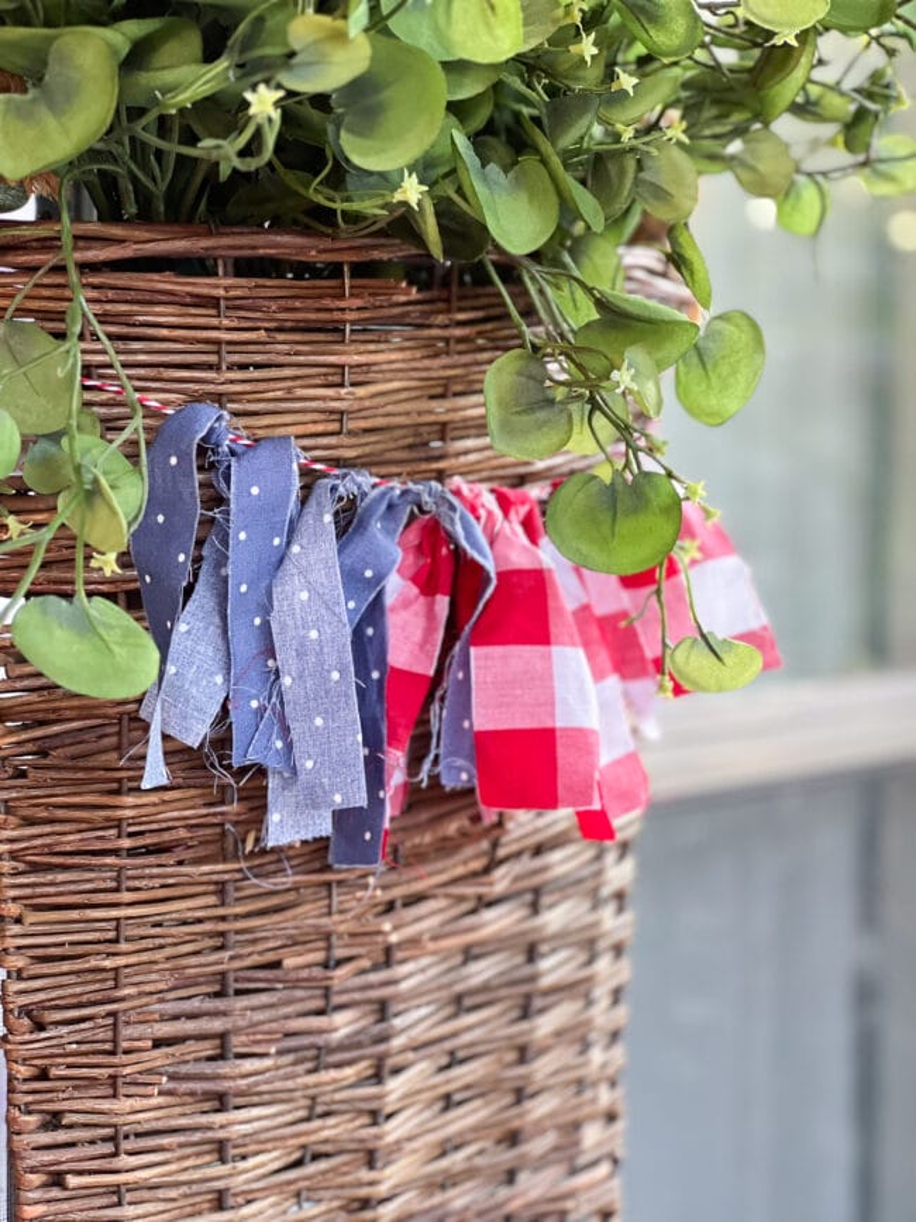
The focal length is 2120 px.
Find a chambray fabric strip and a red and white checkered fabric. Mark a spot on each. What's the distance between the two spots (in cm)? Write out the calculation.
Chambray fabric strip: pixel (369, 660), depth ≈ 75.4 cm
Red and white checkered fabric: pixel (529, 673), depth ≈ 76.0 cm
Difference across the image ≈ 5.7 cm
Depth difference = 76.0 - 75.4 = 0.6 cm
Distance = √(difference across the image² + depth difference²) = √(5.7² + 0.6²) = 5.7 cm
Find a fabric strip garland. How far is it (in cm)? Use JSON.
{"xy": [402, 640], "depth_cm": 76.9}
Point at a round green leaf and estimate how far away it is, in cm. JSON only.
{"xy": [86, 646], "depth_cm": 63.9}
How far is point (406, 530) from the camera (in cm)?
77.0
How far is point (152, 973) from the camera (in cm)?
74.7
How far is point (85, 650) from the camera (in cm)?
63.8
